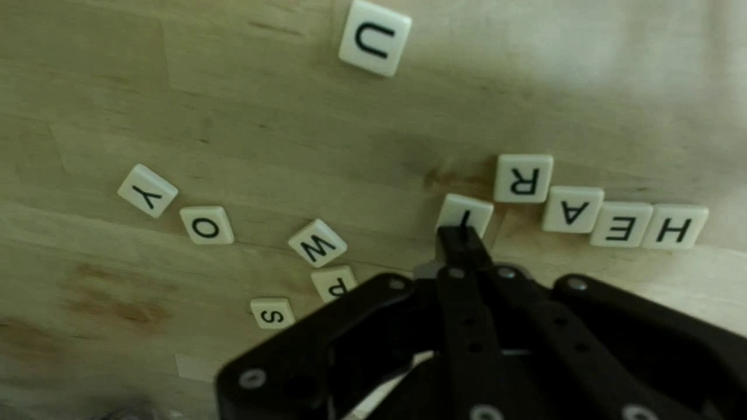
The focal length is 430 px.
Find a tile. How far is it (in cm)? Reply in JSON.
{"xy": [377, 27], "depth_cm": 12.9}
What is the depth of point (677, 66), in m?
0.13
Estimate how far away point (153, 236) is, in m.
0.20
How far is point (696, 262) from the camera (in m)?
0.17
